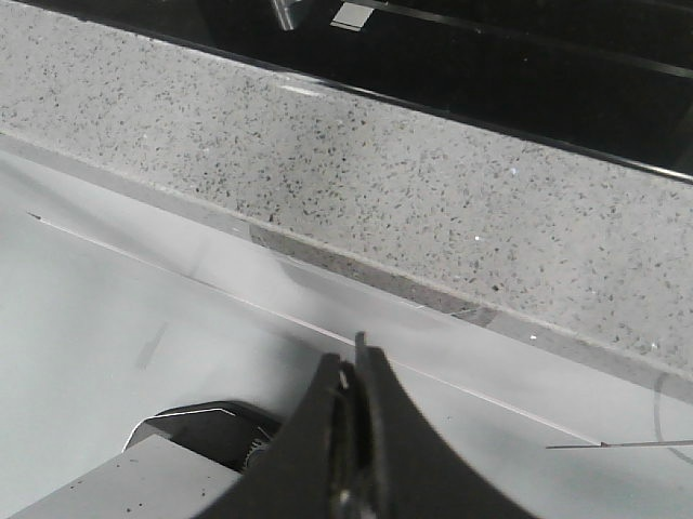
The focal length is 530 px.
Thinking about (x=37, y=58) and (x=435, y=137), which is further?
(x=37, y=58)

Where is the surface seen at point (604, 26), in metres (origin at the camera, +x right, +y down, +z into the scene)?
(0.123, -0.107, 0.258)

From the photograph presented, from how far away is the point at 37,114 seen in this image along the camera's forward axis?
293mm

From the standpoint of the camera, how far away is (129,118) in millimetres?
280

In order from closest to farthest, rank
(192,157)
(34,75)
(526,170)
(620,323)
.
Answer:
(620,323) → (526,170) → (192,157) → (34,75)

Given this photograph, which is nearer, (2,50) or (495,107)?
(495,107)

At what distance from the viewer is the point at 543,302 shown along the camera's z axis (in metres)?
0.214

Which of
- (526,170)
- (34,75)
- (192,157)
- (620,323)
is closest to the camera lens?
(620,323)

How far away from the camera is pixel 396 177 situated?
24.5 cm

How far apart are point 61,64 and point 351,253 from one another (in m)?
0.209

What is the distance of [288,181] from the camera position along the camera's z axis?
25.2cm

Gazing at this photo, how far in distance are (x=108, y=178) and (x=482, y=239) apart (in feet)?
0.628

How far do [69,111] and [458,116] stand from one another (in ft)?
0.677

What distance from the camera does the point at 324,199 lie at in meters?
0.246

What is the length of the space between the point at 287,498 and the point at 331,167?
0.200m

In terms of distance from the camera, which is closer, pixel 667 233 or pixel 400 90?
pixel 667 233

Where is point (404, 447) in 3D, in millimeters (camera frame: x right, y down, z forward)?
(7, 27, 74)

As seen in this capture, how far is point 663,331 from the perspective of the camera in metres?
0.204

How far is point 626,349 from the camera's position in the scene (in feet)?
0.669

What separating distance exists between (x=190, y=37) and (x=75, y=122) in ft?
0.254

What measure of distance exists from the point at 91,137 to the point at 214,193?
0.080 metres

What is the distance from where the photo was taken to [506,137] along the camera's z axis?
0.796 ft

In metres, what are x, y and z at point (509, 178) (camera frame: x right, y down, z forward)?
(0.070, -0.031, 0.236)
